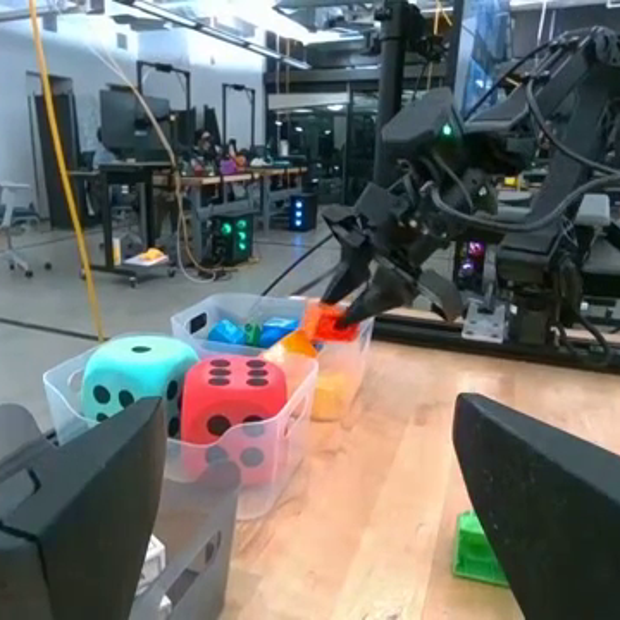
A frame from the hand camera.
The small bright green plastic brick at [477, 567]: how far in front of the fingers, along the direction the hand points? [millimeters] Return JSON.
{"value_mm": 177}
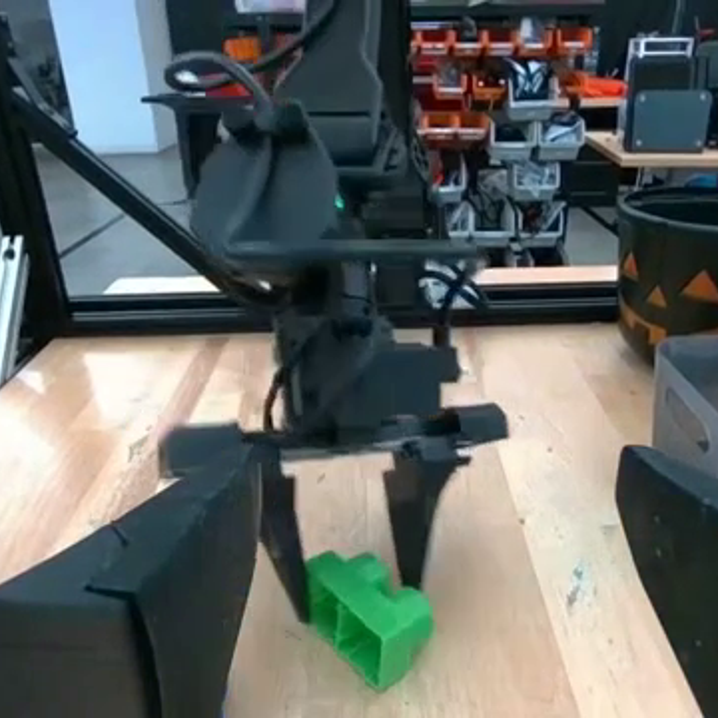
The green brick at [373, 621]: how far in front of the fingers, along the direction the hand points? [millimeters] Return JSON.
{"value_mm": 132}
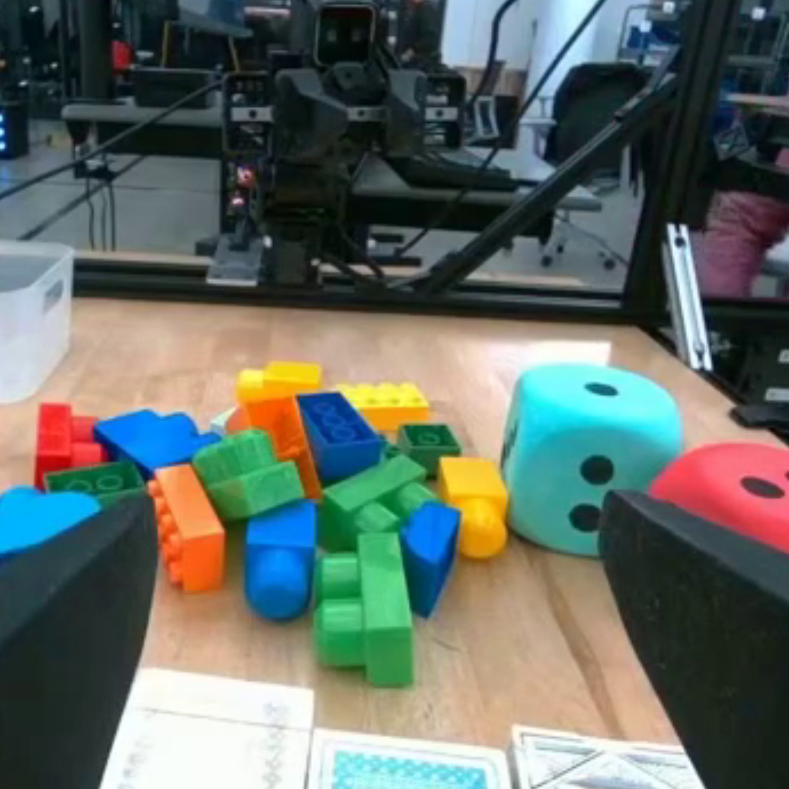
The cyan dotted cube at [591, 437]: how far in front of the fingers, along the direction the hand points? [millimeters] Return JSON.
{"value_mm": 232}
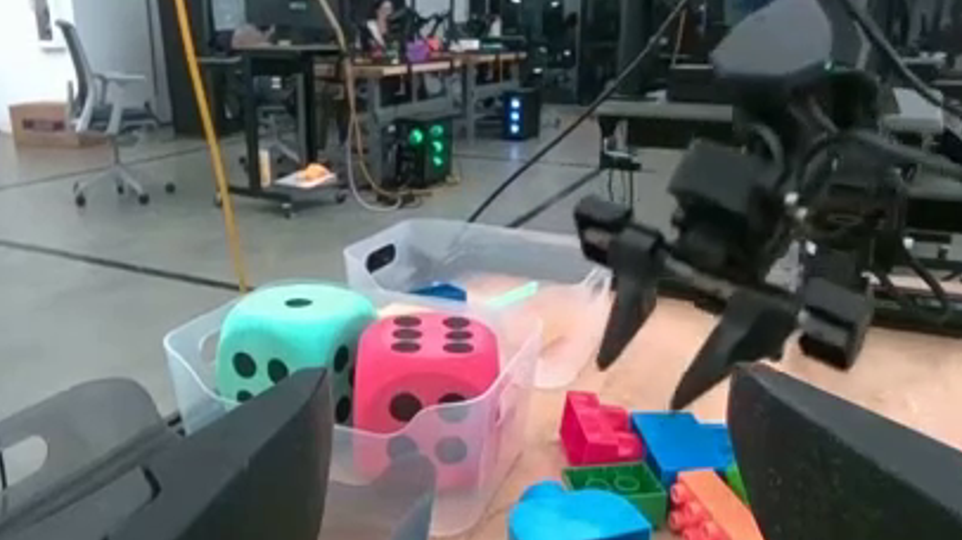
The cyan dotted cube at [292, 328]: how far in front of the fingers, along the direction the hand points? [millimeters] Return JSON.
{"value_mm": 303}
